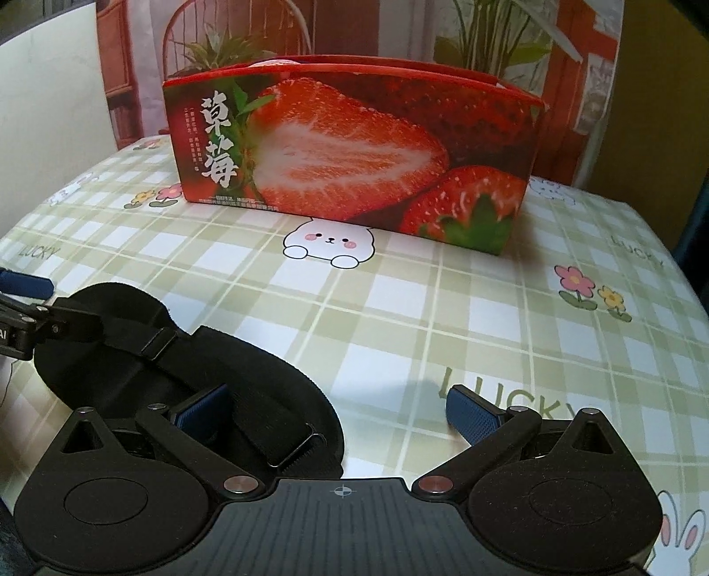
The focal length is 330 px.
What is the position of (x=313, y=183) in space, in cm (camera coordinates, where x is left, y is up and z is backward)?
(2.0, 10.0, -24.8)

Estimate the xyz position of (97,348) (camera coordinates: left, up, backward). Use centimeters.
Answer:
(14.3, -2.3, -15.6)

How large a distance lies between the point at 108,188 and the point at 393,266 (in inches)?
15.66

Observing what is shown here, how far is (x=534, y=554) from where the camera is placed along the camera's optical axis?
34 millimetres

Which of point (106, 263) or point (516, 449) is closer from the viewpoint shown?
point (516, 449)

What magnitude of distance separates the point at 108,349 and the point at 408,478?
0.569 feet

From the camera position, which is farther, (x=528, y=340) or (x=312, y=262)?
(x=312, y=262)

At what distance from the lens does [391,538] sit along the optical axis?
0.142 ft

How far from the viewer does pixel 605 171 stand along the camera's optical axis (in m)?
0.39

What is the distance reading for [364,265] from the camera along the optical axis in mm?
231

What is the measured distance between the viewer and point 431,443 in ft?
0.46

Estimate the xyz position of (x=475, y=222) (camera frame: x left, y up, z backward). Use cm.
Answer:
(-10.2, 6.6, -22.8)

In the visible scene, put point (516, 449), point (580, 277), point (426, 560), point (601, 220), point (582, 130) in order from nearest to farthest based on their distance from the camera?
1. point (426, 560)
2. point (516, 449)
3. point (580, 277)
4. point (601, 220)
5. point (582, 130)

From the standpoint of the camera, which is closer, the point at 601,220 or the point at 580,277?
the point at 580,277

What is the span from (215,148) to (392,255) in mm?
177

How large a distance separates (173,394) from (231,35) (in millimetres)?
650

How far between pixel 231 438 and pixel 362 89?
0.21 metres

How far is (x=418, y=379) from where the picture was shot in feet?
0.55

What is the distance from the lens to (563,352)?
0.17m

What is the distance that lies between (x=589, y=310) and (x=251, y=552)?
0.861 feet

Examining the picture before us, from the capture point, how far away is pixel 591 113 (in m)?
0.33

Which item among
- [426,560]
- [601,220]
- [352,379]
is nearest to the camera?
[426,560]

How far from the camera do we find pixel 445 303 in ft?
0.67
